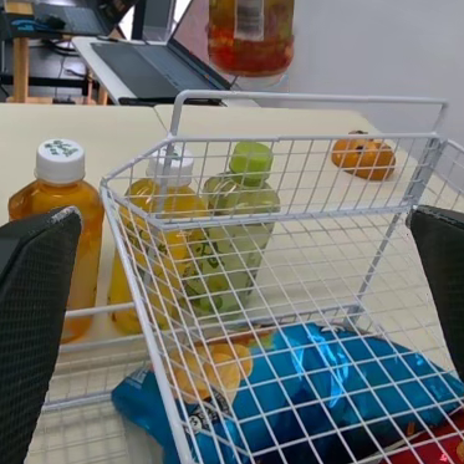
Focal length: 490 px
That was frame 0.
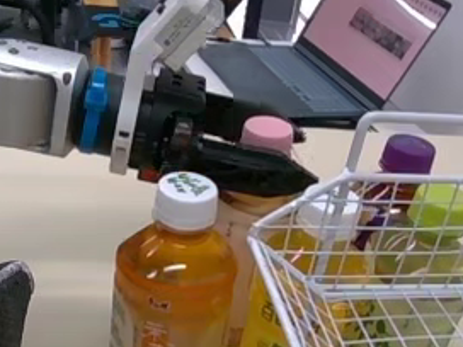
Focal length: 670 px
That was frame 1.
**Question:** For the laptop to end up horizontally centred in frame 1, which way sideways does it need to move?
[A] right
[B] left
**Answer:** B

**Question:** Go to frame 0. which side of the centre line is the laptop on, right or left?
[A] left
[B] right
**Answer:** A

